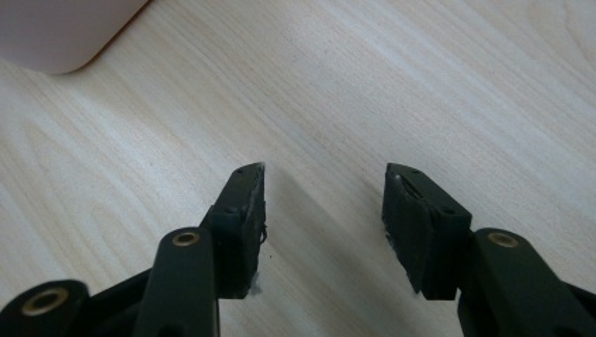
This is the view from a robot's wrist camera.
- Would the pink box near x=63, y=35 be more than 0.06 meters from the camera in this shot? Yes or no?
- yes
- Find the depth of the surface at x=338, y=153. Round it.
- 12 centimeters
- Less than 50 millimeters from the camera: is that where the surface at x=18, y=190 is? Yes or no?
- no
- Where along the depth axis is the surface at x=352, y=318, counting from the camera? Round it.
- 11 centimeters
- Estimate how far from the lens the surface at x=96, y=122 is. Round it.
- 13 centimeters
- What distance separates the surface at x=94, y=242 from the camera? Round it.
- 12 centimeters
